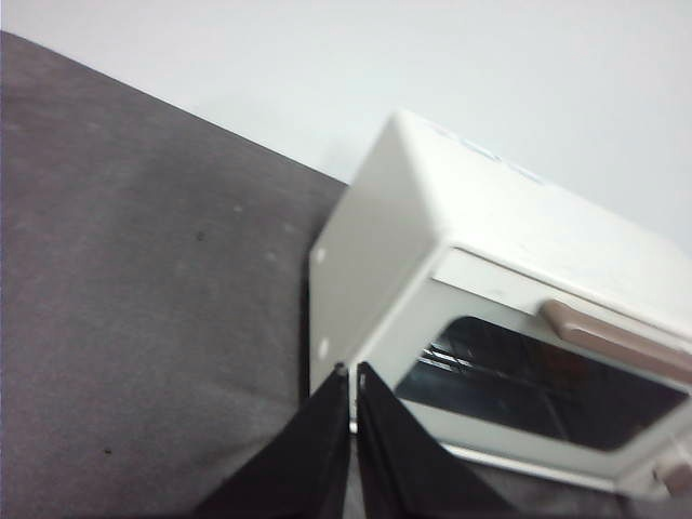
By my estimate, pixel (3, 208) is 40.4 centimeters from the camera.
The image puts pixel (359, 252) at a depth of 37.4 centimeters.
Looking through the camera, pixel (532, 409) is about 50.8 centimeters away.
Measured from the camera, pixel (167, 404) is 33.9 centimeters away.
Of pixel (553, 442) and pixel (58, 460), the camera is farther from pixel (553, 442).
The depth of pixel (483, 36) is 65.8 centimeters.
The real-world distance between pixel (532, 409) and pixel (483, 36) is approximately 47.7 centimeters.
